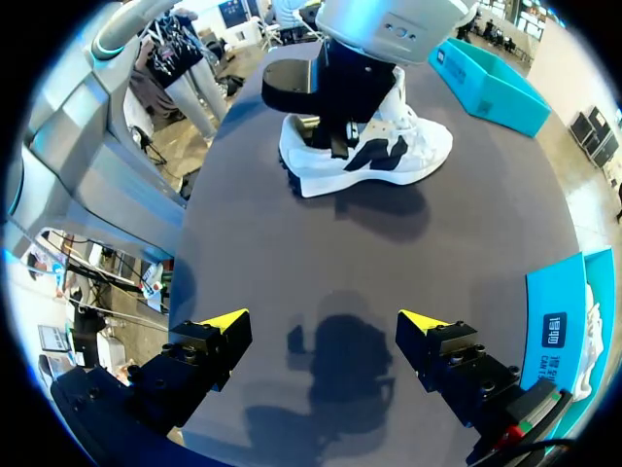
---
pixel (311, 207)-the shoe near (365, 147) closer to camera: shoe near (365, 147)
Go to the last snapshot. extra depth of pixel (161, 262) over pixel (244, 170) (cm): 40.3
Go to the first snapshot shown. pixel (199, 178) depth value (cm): 36.2
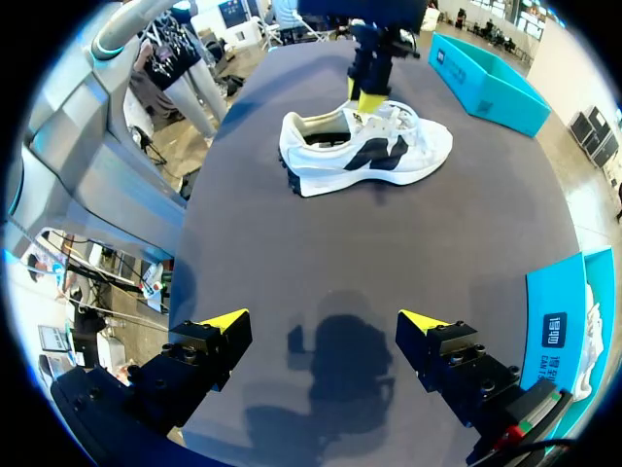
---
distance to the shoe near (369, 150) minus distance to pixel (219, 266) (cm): -5.0
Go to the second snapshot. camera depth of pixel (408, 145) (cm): 25.7
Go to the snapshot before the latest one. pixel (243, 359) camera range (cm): 24.3
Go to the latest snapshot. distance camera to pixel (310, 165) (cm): 25.4
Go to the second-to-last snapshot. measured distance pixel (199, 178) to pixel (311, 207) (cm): 26.4
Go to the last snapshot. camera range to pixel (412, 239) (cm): 27.5
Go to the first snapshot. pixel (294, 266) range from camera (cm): 28.2
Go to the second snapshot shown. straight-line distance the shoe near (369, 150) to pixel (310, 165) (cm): 8.0
